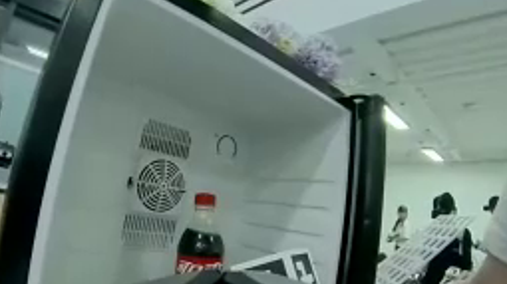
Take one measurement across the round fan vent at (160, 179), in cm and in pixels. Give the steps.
Actual size ≈ 8.0 cm
Opposite edges: (160, 159), (160, 211)
Size in pixels = 211 - 159 = 52 px
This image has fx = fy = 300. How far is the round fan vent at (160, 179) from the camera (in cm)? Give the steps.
Depth = focal length · actual size / size in pixels = 300 · 8.0 / 52 = 46.2 cm
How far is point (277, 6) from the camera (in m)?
2.919
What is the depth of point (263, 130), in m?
0.533
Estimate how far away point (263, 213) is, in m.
0.510
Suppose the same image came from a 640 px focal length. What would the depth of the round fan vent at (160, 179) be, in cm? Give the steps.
Depth = focal length · actual size / size in pixels = 640 · 8.0 / 52 = 98.5 cm
